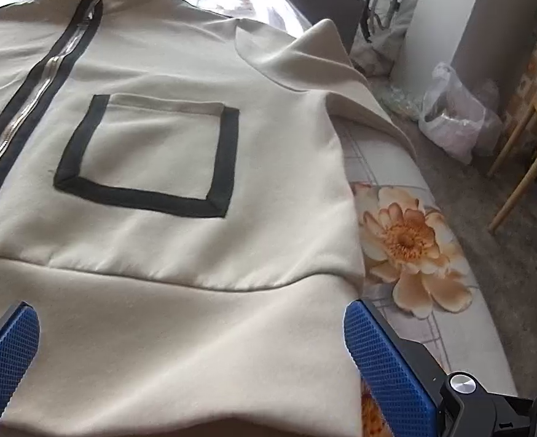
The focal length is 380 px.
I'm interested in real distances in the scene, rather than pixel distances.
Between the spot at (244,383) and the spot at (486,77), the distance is 173.0 cm.
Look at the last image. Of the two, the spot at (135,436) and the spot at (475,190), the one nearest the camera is the spot at (135,436).
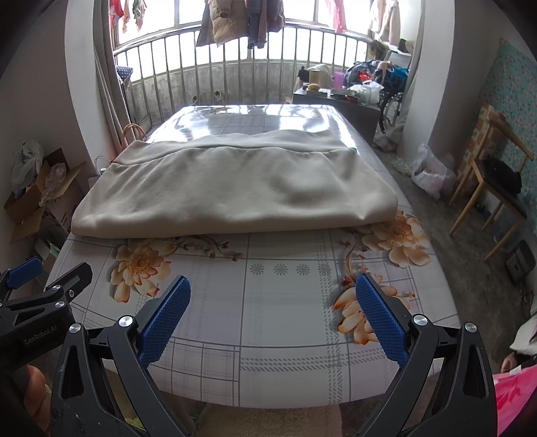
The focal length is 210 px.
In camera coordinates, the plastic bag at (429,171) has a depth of 108.3 cm.
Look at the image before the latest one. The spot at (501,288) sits 95.7 cm from the camera.
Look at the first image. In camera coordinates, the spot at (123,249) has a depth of 19.7 cm.
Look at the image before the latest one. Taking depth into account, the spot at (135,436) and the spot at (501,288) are 111.6 cm apart.
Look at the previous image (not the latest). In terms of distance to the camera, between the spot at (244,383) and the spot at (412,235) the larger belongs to the spot at (412,235).
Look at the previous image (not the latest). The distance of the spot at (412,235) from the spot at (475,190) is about 117.1 cm.
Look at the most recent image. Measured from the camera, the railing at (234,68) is 169.6 cm away.
